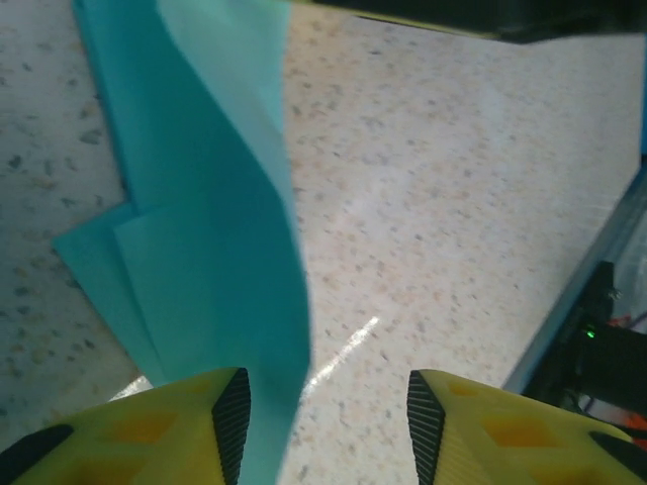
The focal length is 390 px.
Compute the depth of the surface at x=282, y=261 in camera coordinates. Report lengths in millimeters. 122 millimeters
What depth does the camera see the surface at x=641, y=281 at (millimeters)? 537 millimeters
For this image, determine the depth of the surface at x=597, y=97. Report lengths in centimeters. 30.6 centimeters
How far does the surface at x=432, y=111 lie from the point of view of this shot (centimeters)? 16.5 centimeters
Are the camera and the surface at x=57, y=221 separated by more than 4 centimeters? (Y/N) Y
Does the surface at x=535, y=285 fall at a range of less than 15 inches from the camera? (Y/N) Y
